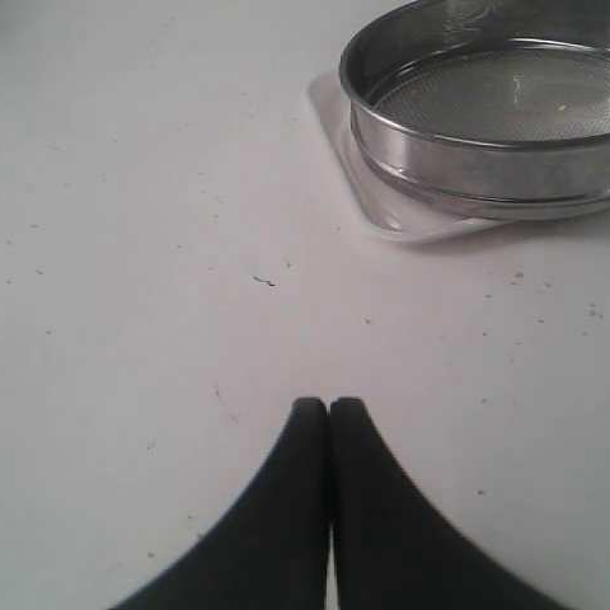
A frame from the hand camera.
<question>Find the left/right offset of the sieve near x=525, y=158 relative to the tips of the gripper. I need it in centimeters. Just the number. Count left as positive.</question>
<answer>-9.3</answer>
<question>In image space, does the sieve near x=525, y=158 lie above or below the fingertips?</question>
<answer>above</answer>
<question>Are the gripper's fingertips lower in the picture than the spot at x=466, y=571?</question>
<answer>no</answer>
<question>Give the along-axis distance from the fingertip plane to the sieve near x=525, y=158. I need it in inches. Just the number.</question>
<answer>7.4</answer>
